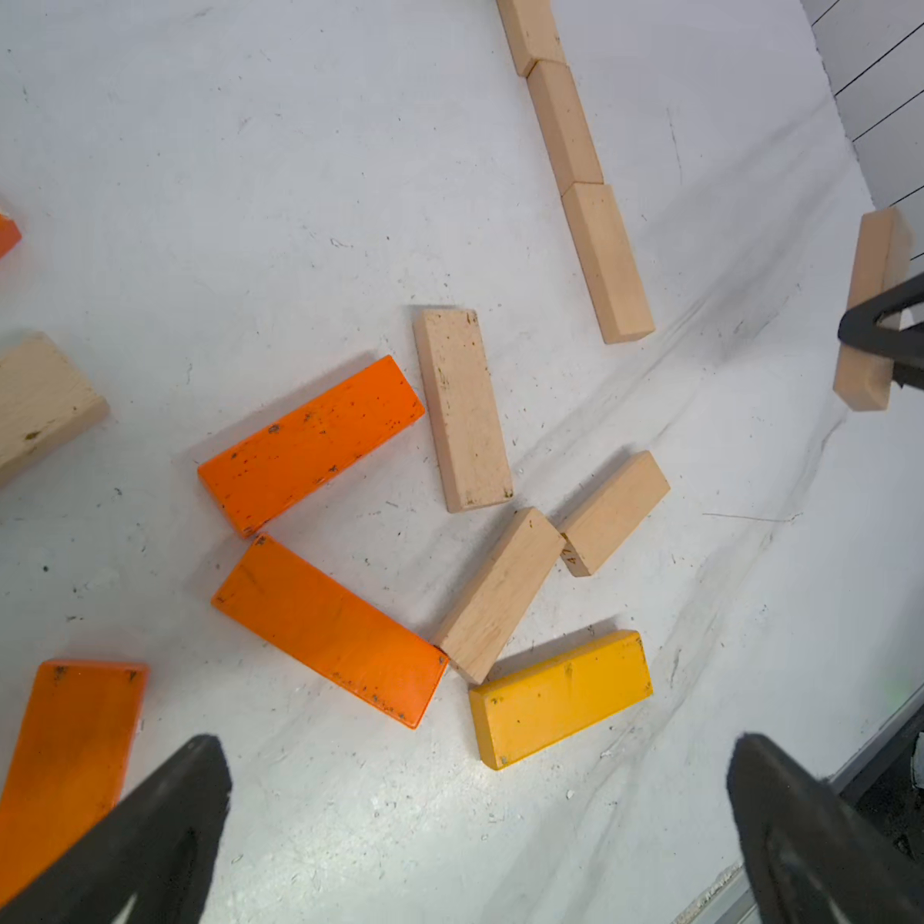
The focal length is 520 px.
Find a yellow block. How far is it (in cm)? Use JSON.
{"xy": [571, 691], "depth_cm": 23.3}
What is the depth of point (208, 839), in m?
0.09
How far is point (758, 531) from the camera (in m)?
0.33
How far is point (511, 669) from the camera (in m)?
0.24
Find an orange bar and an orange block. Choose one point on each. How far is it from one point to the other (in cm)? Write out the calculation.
Orange bar: at (294, 456), depth ≈ 20.0 cm
Orange block: at (279, 594), depth ≈ 18.8 cm
Offset across the image ≈ 4.7 cm
Depth offset = 20.0 - 18.8 = 1.2 cm
Straight-line distance = sqrt(offset across the image^2 + depth offset^2) = sqrt(4.7^2 + 1.2^2) = 4.9 cm
